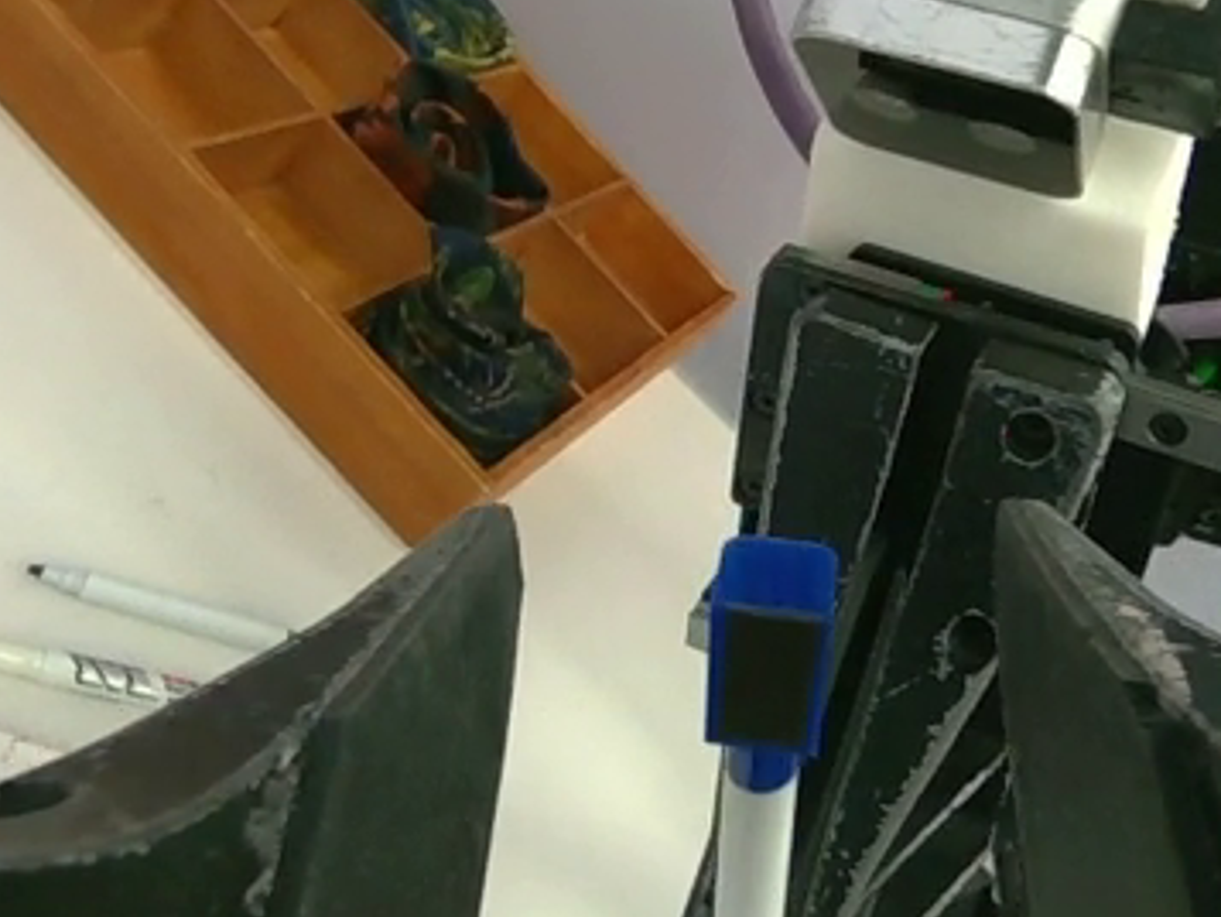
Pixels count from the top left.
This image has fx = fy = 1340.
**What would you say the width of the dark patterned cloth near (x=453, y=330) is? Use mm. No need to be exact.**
About 76 mm

